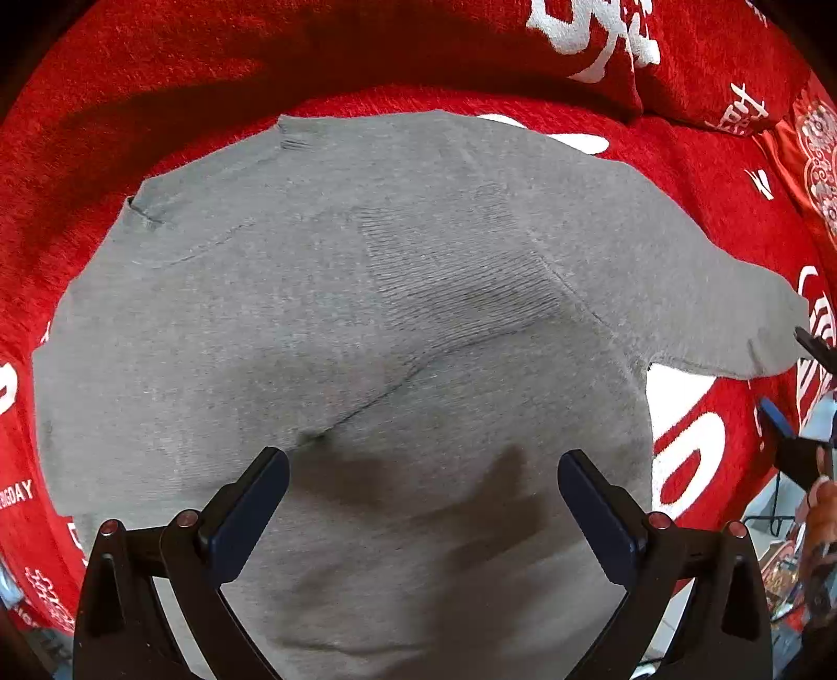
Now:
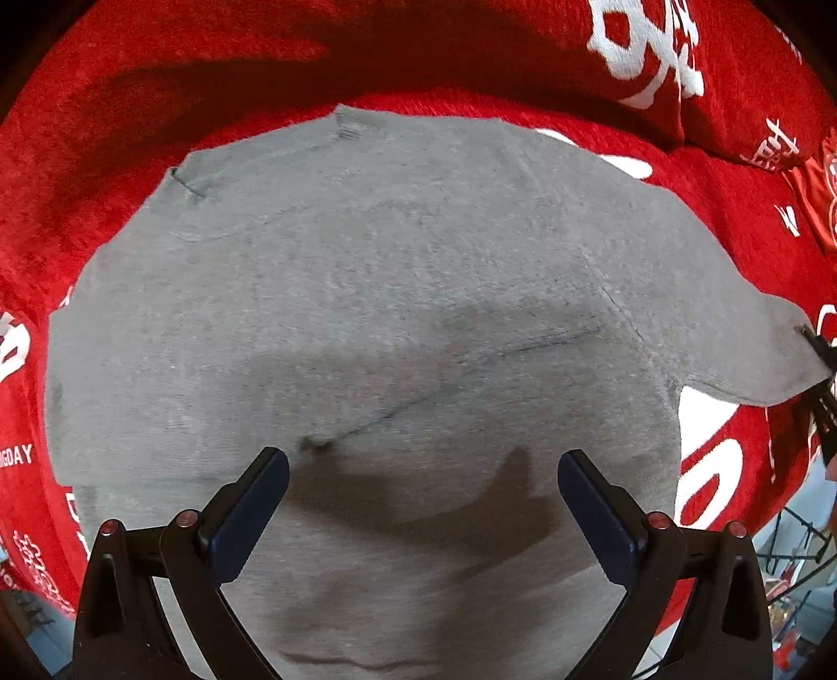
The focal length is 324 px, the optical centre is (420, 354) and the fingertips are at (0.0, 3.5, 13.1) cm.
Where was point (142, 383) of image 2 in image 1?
[123, 411]
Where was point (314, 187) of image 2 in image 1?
[261, 202]
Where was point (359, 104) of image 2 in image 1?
[301, 112]
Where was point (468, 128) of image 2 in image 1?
[410, 124]
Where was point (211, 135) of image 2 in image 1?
[163, 161]
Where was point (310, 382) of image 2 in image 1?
[269, 395]
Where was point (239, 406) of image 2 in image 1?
[208, 425]
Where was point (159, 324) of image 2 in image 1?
[132, 352]
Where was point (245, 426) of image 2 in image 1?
[216, 442]
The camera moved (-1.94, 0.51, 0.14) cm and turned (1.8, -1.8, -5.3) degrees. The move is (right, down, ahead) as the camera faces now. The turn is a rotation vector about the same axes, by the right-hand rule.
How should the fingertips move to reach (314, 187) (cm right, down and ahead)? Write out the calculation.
Match in image 1: (261, 202)
Lens distortion: too large to triangulate
Estimated depth ~ 16.8 cm
Right of the camera ~ -6.4 cm
Down from the camera ~ -10.1 cm
From the fingertips = (right, down, depth) - fingertips = (-6.4, -10.1, 16.8) - (0.0, 3.5, 13.1) = (-6.4, -13.6, 3.7) cm
Between the fingers? no
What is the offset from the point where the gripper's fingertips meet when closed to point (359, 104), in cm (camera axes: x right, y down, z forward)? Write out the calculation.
Match in image 1: (301, 112)
Lens distortion: too large to triangulate
Estimated depth ~ 17.9 cm
Right of the camera ~ -4.4 cm
Down from the camera ~ -18.1 cm
From the fingertips = (right, down, depth) - fingertips = (-4.4, -18.1, 17.9) - (0.0, 3.5, 13.1) = (-4.4, -21.6, 4.8) cm
Between the fingers? no
